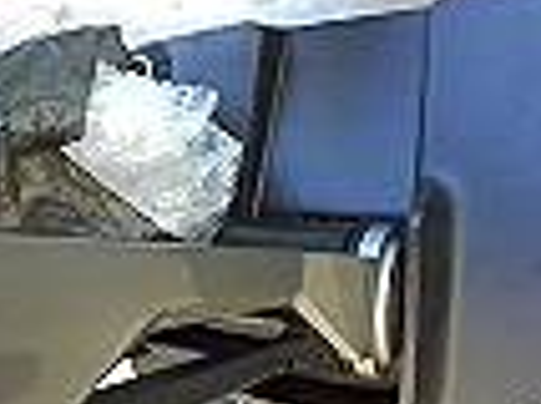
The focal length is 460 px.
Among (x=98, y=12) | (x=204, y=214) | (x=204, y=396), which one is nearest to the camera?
(x=204, y=396)

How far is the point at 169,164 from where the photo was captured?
1.369 ft

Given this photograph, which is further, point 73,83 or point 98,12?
point 98,12

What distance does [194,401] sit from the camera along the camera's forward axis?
0.214m

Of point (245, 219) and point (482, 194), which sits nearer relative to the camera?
point (482, 194)

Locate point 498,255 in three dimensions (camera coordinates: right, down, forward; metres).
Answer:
(0.193, 0.045, 0.369)

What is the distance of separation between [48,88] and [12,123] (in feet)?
0.136

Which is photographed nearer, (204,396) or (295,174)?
(204,396)

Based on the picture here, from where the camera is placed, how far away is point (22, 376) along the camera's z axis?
0.490 ft

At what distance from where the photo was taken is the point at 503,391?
1.132 feet

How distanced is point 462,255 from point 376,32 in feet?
0.851

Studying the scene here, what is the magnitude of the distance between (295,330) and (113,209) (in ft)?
0.563

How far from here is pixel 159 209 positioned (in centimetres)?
40.8

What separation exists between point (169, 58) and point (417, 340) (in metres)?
0.427

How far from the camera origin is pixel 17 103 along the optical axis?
0.335 metres

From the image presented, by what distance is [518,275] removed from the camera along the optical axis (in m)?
0.360

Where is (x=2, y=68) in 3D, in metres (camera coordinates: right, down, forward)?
(-0.192, -0.097, 0.357)

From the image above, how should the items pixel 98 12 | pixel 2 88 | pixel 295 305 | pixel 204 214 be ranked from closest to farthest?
pixel 295 305 → pixel 2 88 → pixel 204 214 → pixel 98 12

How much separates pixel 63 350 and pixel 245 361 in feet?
0.359

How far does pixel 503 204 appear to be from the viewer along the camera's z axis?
0.371 meters

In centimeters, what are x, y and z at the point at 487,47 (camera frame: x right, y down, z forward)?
(19.2, -13.7, 38.8)

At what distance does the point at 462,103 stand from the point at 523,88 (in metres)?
0.051

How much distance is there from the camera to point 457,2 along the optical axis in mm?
414
